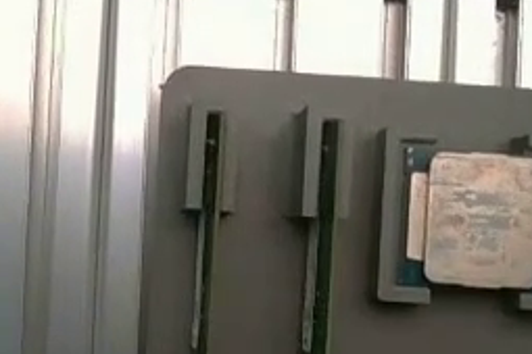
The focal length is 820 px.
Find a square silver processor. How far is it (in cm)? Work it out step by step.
Pixel: (493, 203)
Endpoints: (487, 288), (492, 155)
Size in pixels = sqrt((492 - 487)^2 + (288 - 155)^2) = 133 px
Real size: about 4.3 cm
Distance = focal length * real size / size in pixels = 820 * 4.3 / 133 = 26.5 cm
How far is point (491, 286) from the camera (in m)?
0.266
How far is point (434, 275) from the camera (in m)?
0.266
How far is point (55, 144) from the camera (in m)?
0.283
